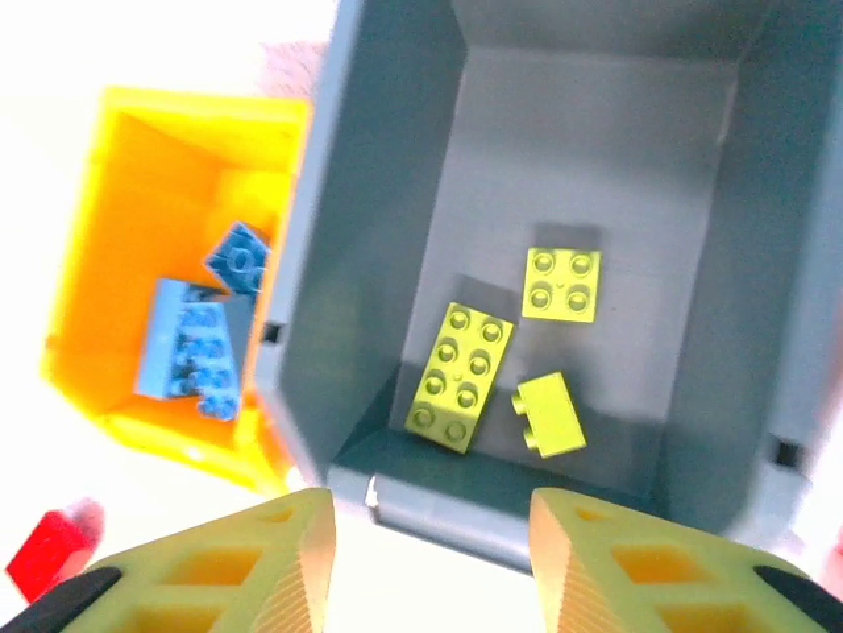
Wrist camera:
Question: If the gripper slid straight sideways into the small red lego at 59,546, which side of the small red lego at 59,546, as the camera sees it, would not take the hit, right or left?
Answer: left

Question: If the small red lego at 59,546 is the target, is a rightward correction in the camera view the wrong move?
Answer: yes

